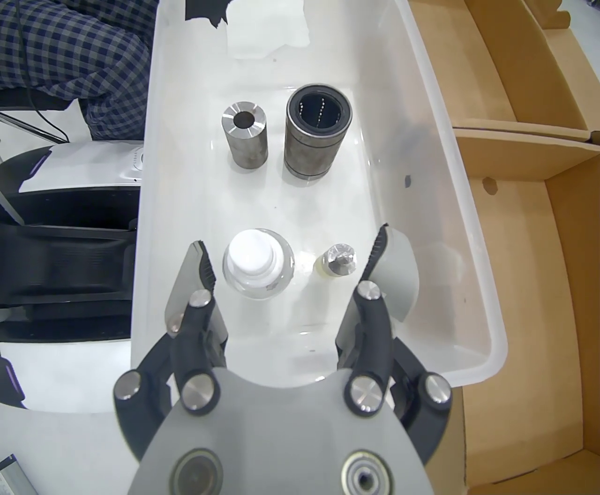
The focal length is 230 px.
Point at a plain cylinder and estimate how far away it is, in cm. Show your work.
Position in the image: (244, 119)
Edge pixels: (242, 101), (247, 168)
Size in the image = √((247 - 242)² + (168 - 101)²) = 67 px
Physical size ≈ 6.1 cm
Distance from the camera = focal length · physical size / size in the image = 230 · 6.1 / 67 = 20.9 cm
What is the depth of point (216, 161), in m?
0.238
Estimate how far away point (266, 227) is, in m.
0.227
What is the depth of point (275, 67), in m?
0.233
